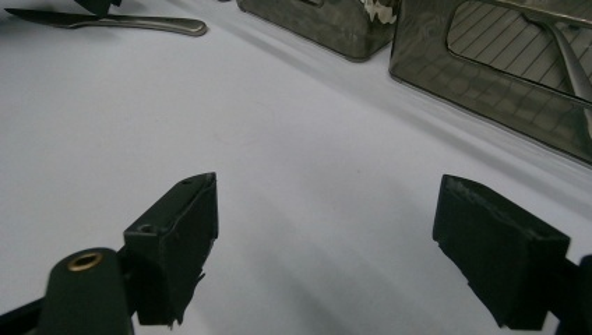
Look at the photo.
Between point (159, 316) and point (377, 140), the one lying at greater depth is point (377, 140).
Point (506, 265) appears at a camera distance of 7cm.
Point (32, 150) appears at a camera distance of 19cm.
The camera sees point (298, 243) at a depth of 14cm.
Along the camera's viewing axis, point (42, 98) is 23cm out.
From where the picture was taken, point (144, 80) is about 23cm away.
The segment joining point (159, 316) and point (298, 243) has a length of 8cm.
